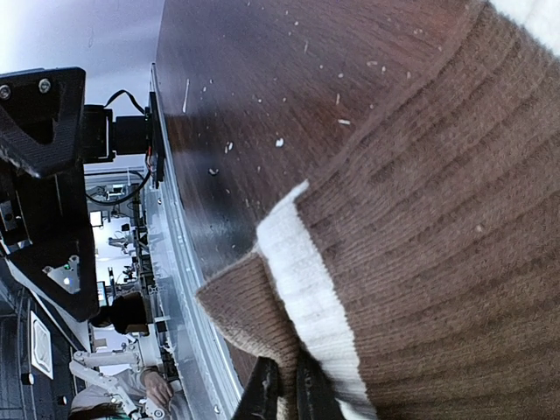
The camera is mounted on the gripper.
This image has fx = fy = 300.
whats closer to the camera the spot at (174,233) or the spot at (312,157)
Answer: the spot at (312,157)
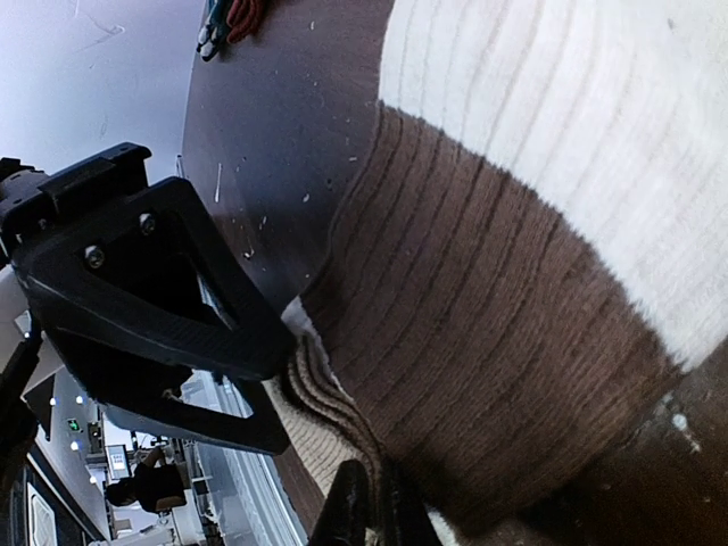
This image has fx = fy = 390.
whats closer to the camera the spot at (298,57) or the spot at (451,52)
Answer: the spot at (451,52)
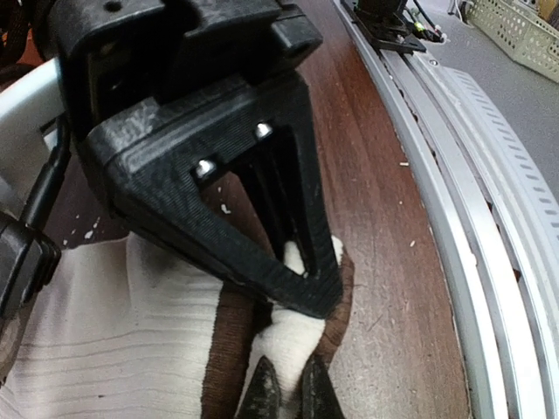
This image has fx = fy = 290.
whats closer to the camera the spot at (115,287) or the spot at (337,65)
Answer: the spot at (115,287)
